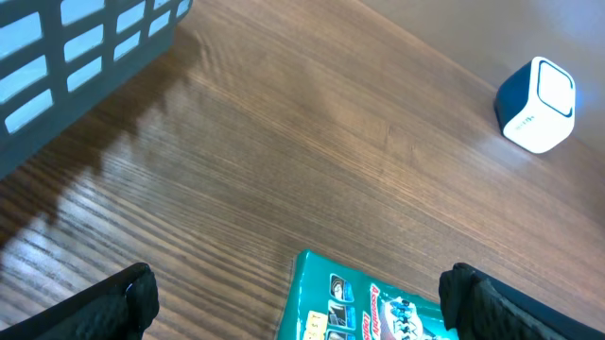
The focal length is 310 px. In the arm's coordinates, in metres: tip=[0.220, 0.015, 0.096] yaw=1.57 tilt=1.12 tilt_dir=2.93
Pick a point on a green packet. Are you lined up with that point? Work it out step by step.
Green packet: pixel (345, 306)
Where the gripper would land if lowered vertically: (224, 329)
Gap right in the image ~ 0.070 m
Gap up in the image ~ 0.015 m
Image right, in the arm's axes = (cos(yaw), sin(yaw)) = (cos(1.57), sin(1.57)) = (0.001, 1.000)
Image up, in the arm's axes = (-sin(yaw), cos(yaw)) = (-1.000, 0.001)
Move = gap right * image right + gap up * image up = 0.070 * (0.001, 1.000) + 0.015 * (-1.000, 0.001) = (-0.015, 0.070) m
New position = tip + move = (0.220, 0.015) + (-0.015, 0.070) = (0.205, 0.085) m
Distance to move = sqrt((-0.015)**2 + 0.070**2) = 0.072 m
Lined up (within 0.02 m)? 0.072 >= 0.02, so no
